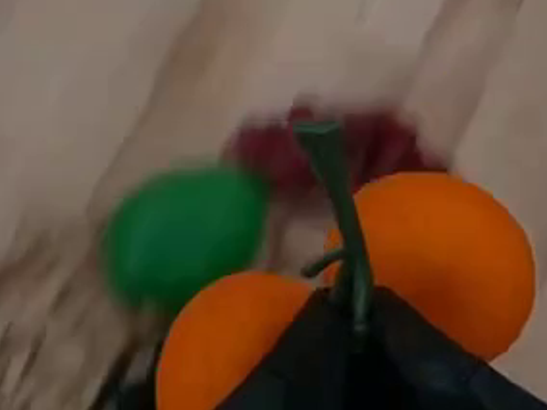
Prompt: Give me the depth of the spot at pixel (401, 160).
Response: 35.9 cm

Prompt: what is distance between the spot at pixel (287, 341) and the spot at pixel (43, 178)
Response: 30.2 cm

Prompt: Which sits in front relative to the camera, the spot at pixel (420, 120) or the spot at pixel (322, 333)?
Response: the spot at pixel (322, 333)

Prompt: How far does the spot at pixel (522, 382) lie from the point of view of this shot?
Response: 39.1 cm

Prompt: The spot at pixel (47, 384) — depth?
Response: 32.8 cm

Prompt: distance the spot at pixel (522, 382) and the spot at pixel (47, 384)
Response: 28.6 cm

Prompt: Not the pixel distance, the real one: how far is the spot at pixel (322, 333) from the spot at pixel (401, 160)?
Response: 28.6 cm

